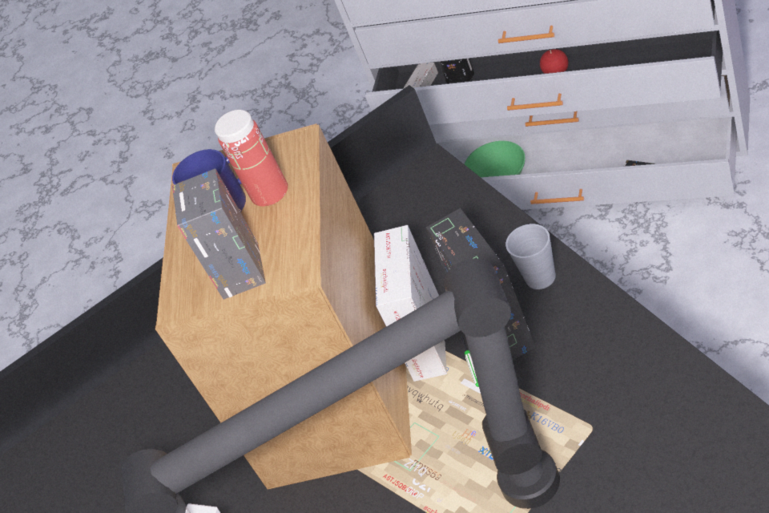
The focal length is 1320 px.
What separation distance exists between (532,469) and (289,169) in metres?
0.584

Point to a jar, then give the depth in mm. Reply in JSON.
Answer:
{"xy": [251, 158], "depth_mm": 1917}

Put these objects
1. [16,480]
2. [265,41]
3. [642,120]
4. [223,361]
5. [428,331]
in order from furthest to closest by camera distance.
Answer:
[265,41] > [642,120] > [16,480] > [223,361] > [428,331]

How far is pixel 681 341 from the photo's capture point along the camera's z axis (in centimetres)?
212.9

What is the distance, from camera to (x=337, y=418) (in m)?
2.060

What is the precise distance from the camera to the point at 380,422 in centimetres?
207.4

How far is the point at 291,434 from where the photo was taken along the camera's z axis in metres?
2.085

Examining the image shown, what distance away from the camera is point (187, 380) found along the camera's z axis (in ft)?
7.930

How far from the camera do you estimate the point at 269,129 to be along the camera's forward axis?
3.869 m

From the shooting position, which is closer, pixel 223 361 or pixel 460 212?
pixel 223 361

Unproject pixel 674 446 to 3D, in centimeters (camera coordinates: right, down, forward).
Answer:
(44.0, 28.7, 200.5)

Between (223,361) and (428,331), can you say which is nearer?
(428,331)

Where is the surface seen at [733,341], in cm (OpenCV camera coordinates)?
(75.6, 18.3, 286.7)

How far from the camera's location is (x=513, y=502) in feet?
6.585

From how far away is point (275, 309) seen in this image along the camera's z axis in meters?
1.871

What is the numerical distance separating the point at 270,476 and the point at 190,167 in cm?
53.1

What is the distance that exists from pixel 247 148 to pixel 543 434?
0.653m

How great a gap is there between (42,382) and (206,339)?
0.667 metres
